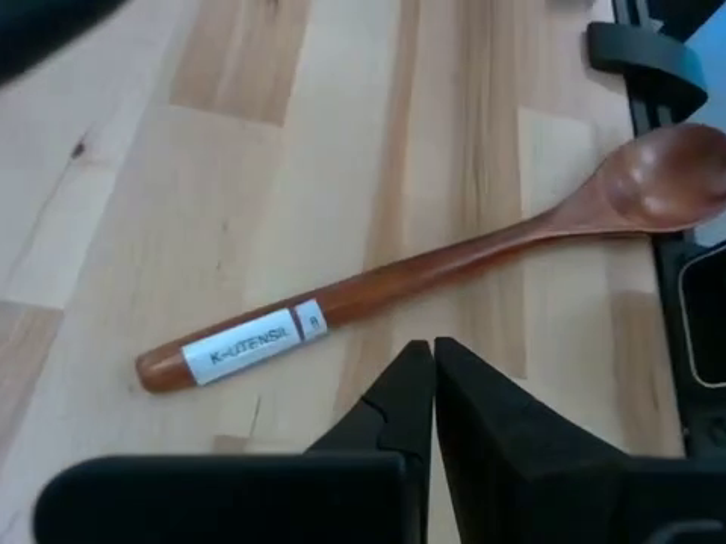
From the lens, point 189,234 is about 146 millimetres away.
As far as I can tell, the wooden spoon at 431,272 is 150 millimetres from the camera.
Looking through the camera, point 46,286 is about 133 millimetres away.
The range from the camera to point 515,120 is 190 millimetres.
In the real scene, the wooden spoon at 431,272 and point 515,120 are separated by 82 millimetres, point to point.
From where the picture was taken, point 598,85 is about 208 millimetres away.
In camera coordinates, point 492,71 has a depth of 199 millimetres.
Measured point to point, point 155,105 and point 189,234 are 49 millimetres apart.
